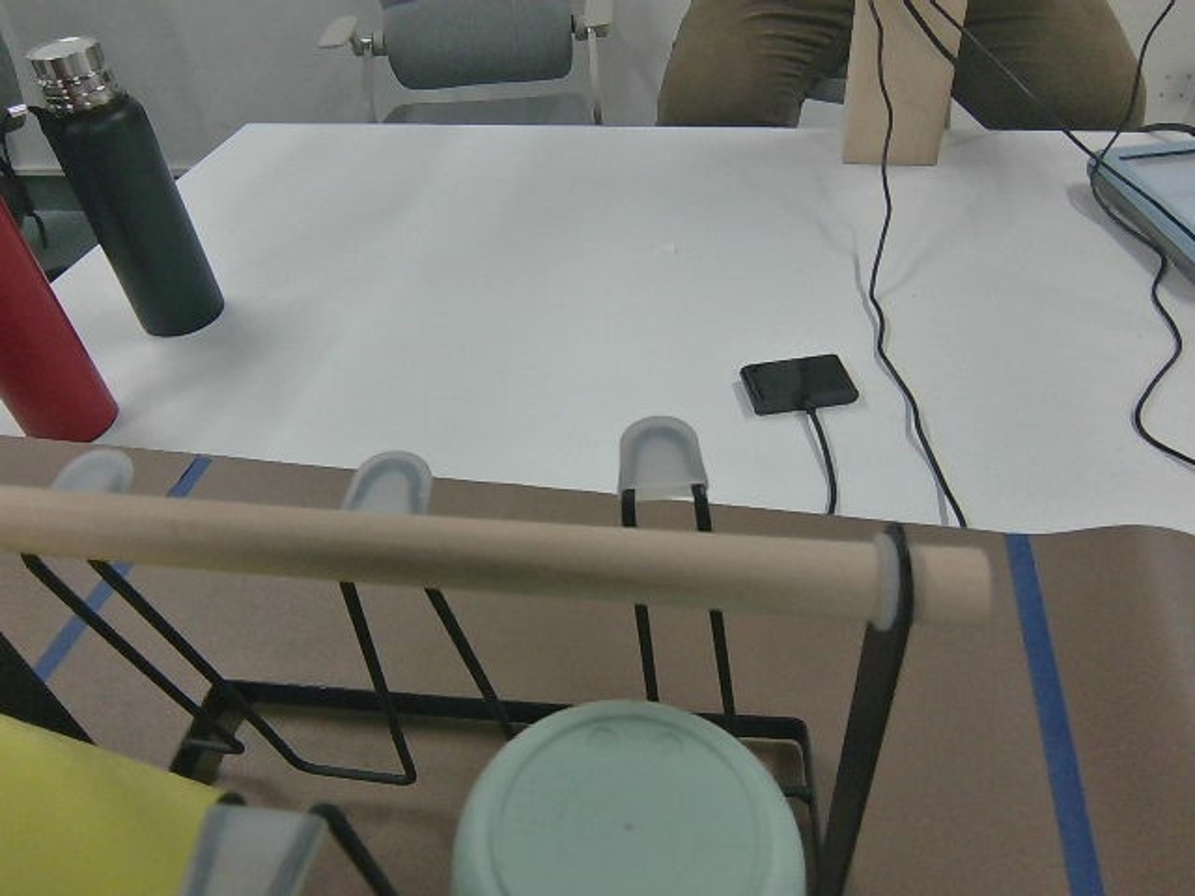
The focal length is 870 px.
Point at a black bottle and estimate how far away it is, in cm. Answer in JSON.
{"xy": [98, 129], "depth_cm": 62.5}
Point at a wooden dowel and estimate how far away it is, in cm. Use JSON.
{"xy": [749, 574], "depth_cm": 15.3}
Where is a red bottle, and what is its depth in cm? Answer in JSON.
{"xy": [56, 392], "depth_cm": 61.2}
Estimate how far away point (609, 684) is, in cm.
34.2
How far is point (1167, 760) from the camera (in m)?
0.302
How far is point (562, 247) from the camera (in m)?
0.811
